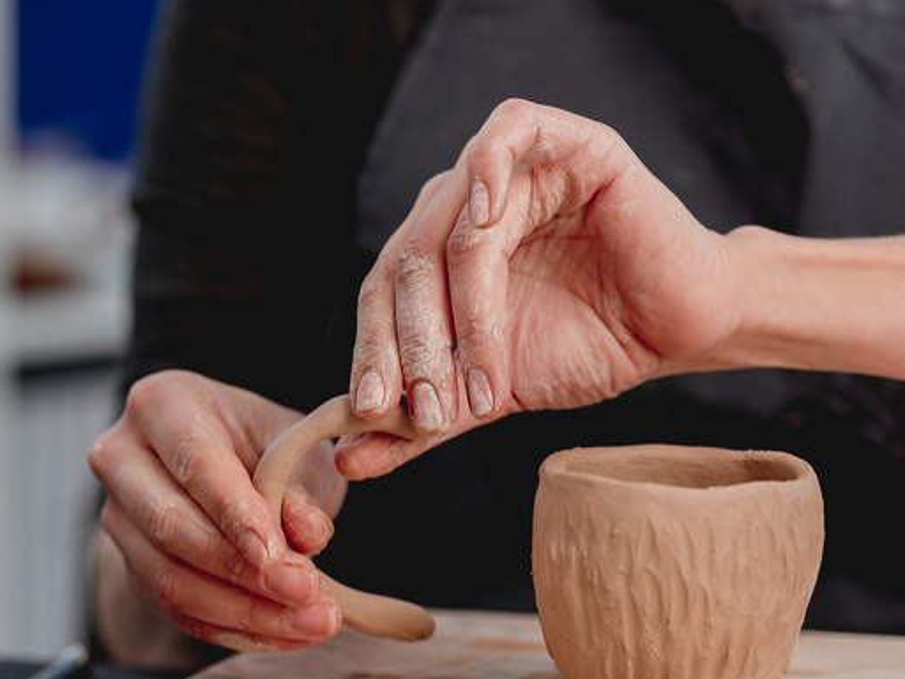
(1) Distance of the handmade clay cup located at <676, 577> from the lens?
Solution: Approximately 64.8 cm
